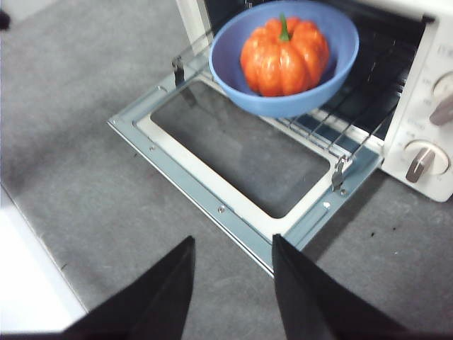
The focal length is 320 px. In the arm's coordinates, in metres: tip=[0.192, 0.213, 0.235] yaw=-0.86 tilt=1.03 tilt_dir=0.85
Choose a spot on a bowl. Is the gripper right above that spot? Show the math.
Bowl: pixel (339, 42)
Going straight down, the gripper lands at: (280, 339)
Offset right in the picture ≈ 0.082 m
Offset up in the picture ≈ 0.218 m
Picture right, in the arm's axes = (cos(yaw), sin(yaw)) = (cos(-0.86), sin(-0.86)) = (0.652, -0.758)
Picture up, in the arm's axes = (-sin(yaw), cos(yaw)) = (0.758, 0.652)
Move = offset right * picture right + offset up * picture up = 0.082 * (0.652, -0.758) + 0.218 * (0.758, 0.652) = (0.219, 0.080) m
Goal = tip + move = (0.192, 0.213) + (0.219, 0.080) = (0.411, 0.293) m
Length of the move = sqrt(0.219^2 + 0.080^2) = 0.233 m
Lined up (within 0.02 m)? 0.233 >= 0.02, so no
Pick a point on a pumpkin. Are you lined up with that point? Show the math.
Pumpkin: pixel (284, 56)
Going straight down, the gripper lands at: (280, 339)
Offset right in the picture ≈ 0.032 m
Offset up in the picture ≈ 0.198 m
Picture right, in the arm's axes = (cos(yaw), sin(yaw)) = (cos(-0.86), sin(-0.86)) = (0.652, -0.758)
Picture up, in the arm's axes = (-sin(yaw), cos(yaw)) = (0.758, 0.652)
Move = offset right * picture right + offset up * picture up = 0.032 * (0.652, -0.758) + 0.198 * (0.758, 0.652) = (0.171, 0.105) m
Goal = tip + move = (0.192, 0.213) + (0.171, 0.105) = (0.363, 0.318) m
Length of the move = sqrt(0.171^2 + 0.105^2) = 0.201 m
Lined up (within 0.02 m)? 0.201 >= 0.02, so no
